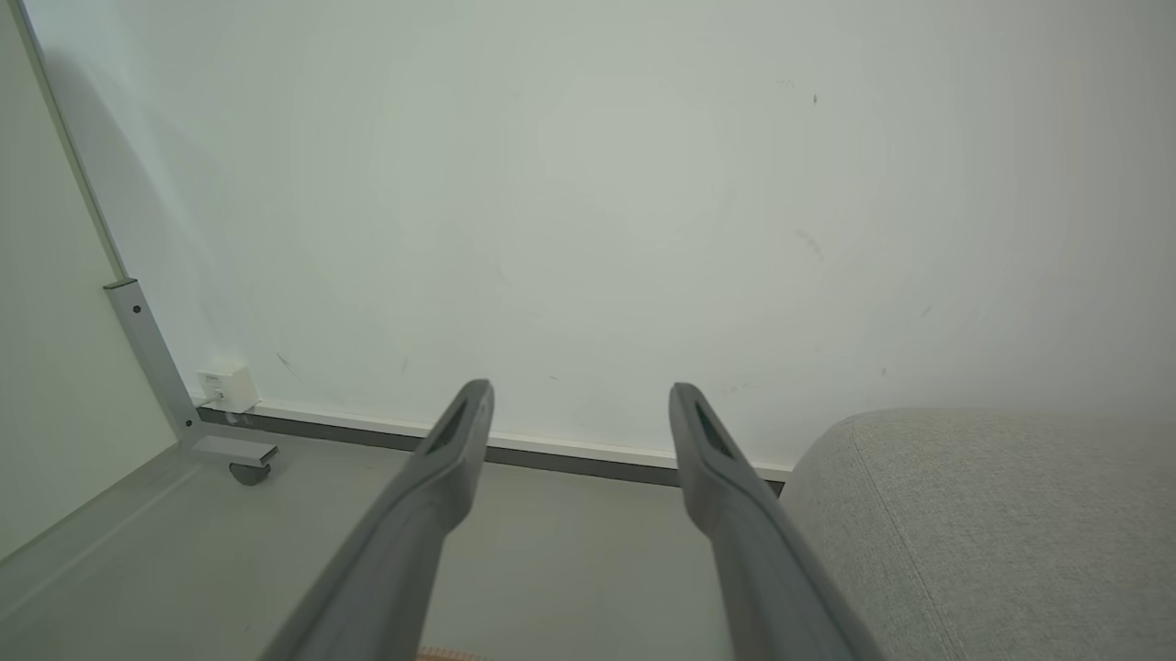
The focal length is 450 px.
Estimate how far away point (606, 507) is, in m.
0.75
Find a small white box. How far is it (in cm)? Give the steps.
Location: (226, 382)
Endpoints: (205, 395), (253, 385)
Size in the image = sqrt((253 - 205)^2 + (395 - 385)^2) = 49 px
Physical size: about 9.2 cm
Depth = focal length * physical size / size in the image = 450 * 9.2 / 49 = 84.5 cm
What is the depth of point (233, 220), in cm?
73.9
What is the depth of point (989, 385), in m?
0.59
